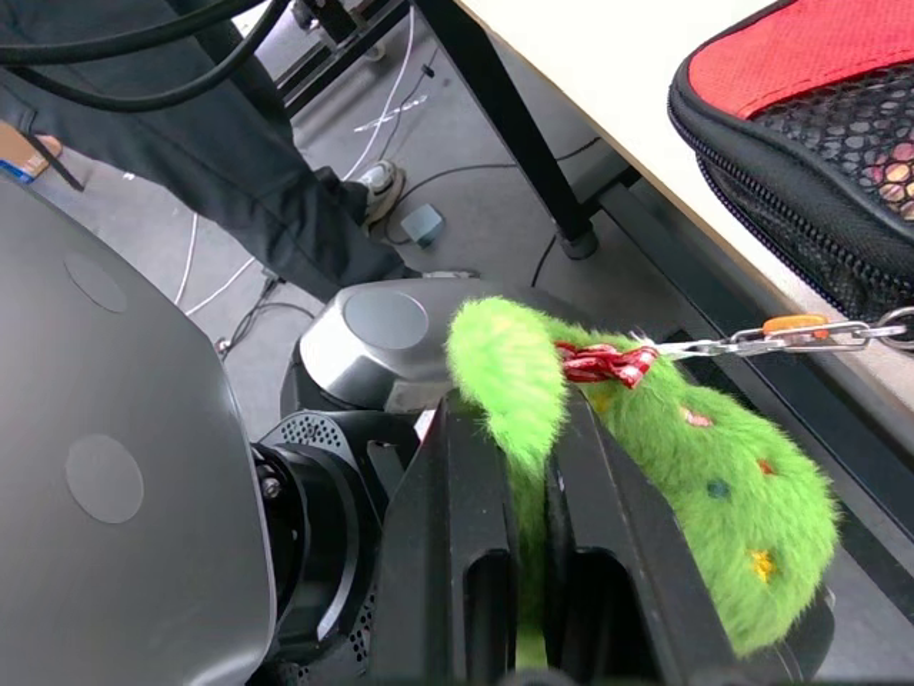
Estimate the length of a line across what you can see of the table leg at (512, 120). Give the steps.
Actual span ~ 5.1 cm
Endpoints: (496, 131), (528, 111)
Span in the image = sqrt((528 - 496)**2 + (131 - 111)**2) = 38 px
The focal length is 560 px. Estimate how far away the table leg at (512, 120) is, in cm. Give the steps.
Depth = focal length * actual span / span in the image = 560 * 5.1 / 38 = 75.2 cm
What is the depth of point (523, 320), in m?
0.084
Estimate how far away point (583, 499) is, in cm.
6.5
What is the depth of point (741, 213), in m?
0.161
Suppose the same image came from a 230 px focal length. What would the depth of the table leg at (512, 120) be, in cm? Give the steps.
Depth = focal length * actual span / span in the image = 230 * 5.1 / 38 = 30.9 cm
